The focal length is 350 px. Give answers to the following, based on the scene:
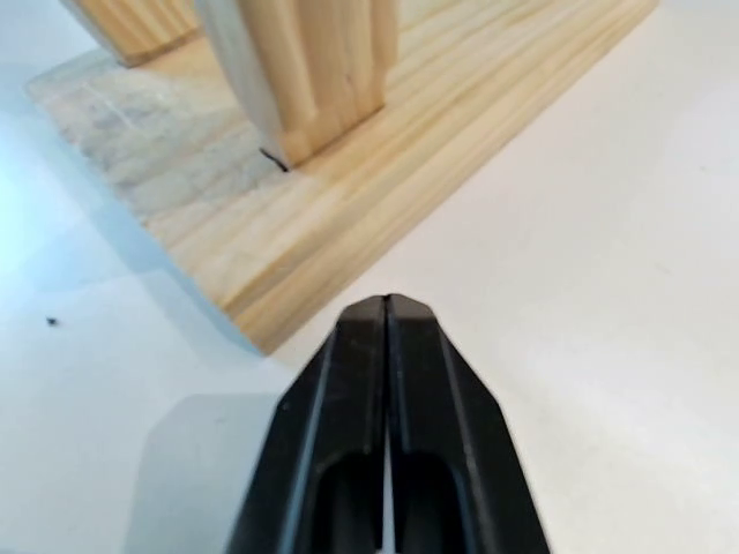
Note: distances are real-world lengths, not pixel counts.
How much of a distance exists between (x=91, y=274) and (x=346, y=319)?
0.359ft

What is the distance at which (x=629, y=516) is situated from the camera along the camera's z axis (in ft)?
0.266

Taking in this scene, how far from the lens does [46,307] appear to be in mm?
121

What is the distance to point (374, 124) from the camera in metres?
0.121

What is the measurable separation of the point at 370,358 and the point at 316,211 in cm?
5.3

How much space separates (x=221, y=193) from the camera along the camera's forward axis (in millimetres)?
113

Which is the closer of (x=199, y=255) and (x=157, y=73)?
(x=199, y=255)

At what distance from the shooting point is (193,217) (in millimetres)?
108

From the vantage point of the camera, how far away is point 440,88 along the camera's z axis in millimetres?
130

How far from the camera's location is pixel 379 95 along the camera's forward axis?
119mm

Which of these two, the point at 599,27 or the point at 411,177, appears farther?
the point at 599,27

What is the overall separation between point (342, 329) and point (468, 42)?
14.0cm

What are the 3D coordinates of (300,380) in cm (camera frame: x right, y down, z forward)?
(-1.4, 1.6, 6.6)

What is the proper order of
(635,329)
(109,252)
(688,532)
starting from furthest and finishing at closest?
1. (109,252)
2. (635,329)
3. (688,532)

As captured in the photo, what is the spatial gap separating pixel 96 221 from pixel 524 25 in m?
0.196

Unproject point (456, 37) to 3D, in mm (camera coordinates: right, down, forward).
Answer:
(35, -109, 148)

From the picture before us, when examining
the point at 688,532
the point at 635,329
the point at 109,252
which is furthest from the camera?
the point at 109,252

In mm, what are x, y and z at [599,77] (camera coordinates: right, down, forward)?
(107, -103, 166)

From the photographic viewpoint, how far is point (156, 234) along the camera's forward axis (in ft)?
0.347

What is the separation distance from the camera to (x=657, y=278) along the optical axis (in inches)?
4.36

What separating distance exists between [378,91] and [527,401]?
0.351 feet

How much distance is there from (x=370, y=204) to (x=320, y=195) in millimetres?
16
